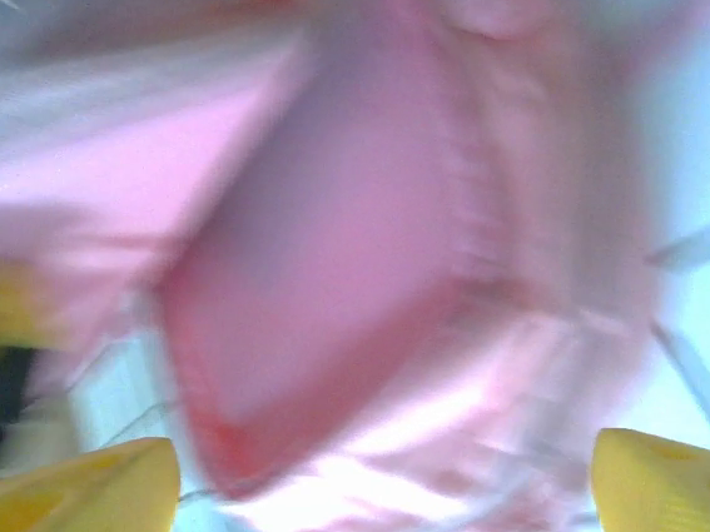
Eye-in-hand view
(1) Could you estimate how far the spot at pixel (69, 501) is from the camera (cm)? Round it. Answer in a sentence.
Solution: From the viewpoint of this photo, the spot at pixel (69, 501) is 7 centimeters away.
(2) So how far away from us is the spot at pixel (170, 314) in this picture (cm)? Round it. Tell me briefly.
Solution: The spot at pixel (170, 314) sits 38 centimeters from the camera.
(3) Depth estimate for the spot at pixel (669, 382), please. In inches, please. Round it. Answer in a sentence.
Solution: From where the picture was taken, the spot at pixel (669, 382) is about 9 inches away.
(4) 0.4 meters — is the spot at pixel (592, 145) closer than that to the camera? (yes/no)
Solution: yes
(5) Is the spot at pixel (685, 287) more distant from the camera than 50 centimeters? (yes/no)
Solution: no
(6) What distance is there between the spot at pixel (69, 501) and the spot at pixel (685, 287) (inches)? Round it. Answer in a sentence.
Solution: In the real scene, the spot at pixel (69, 501) and the spot at pixel (685, 287) are separated by 10 inches, point to point.
